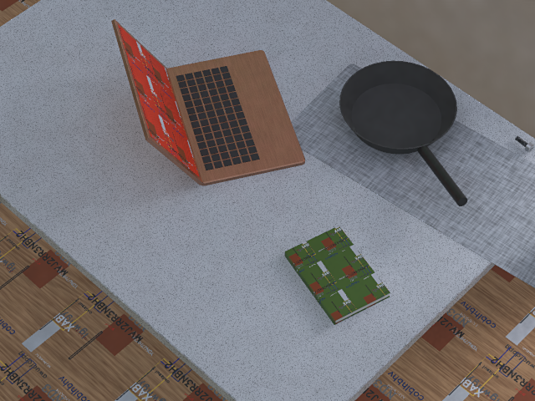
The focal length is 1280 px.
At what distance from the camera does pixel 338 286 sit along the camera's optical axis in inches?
93.86

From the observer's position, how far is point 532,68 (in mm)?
3033

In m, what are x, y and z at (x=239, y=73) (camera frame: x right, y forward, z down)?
(-0.059, 2.707, -0.267)

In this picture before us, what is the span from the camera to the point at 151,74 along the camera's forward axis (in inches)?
102.11

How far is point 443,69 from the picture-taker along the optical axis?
129.28 inches

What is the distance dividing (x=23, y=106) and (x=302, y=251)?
683 millimetres

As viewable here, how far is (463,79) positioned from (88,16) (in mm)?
992

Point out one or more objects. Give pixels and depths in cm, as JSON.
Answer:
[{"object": "pan", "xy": [401, 112], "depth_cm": 265.6}, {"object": "book", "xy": [337, 275], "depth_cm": 239.9}]

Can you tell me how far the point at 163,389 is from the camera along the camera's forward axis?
10.193 ft

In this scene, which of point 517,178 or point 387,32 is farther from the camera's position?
point 387,32

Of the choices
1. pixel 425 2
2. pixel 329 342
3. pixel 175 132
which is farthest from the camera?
pixel 425 2

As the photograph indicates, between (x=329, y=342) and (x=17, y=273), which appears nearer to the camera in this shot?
(x=329, y=342)

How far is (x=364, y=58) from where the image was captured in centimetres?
275.3

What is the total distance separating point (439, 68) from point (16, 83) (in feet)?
3.74

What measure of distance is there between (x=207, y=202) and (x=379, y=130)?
1.282ft

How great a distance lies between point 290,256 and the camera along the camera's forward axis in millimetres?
2423

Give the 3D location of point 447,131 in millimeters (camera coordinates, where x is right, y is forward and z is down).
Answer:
(361, 2572, -138)

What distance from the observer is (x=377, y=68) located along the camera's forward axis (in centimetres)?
268.5
